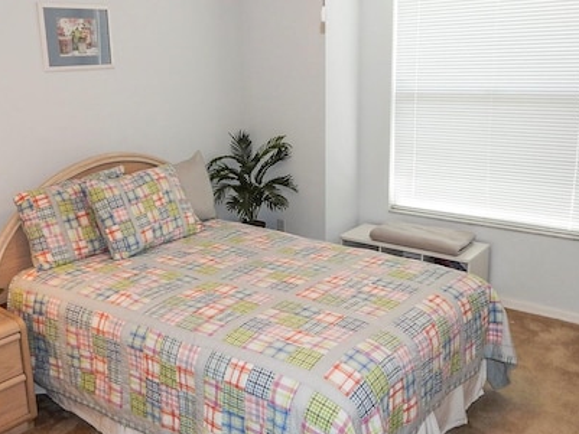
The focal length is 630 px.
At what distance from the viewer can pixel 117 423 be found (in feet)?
8.44

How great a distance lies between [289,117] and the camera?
14.2ft

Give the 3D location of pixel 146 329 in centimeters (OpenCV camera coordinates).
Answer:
(-55, 44, 241)

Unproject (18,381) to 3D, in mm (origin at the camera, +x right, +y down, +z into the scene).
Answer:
(-1175, 712, 2673)

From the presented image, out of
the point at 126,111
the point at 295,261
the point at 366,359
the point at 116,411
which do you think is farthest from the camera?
the point at 126,111

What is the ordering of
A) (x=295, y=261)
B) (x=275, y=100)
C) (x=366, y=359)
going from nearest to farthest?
(x=366, y=359)
(x=295, y=261)
(x=275, y=100)

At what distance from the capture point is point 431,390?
244cm

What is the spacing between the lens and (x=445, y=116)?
4.17 metres

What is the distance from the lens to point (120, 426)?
2.56 metres

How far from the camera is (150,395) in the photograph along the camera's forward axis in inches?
94.0

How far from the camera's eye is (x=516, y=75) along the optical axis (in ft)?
12.6

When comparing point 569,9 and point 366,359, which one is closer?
point 366,359

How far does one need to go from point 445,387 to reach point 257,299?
0.83 meters

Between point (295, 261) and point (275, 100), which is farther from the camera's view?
point (275, 100)

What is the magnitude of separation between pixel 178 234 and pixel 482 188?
2.02 meters

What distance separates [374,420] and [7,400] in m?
1.61

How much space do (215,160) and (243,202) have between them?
34 cm

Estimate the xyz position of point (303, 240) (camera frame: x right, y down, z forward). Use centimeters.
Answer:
(8, 13, 343)

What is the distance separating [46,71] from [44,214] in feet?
2.59

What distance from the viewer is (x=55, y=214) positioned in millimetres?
3045

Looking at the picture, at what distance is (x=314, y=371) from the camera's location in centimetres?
205

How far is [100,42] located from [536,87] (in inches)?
101

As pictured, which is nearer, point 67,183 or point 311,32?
point 67,183
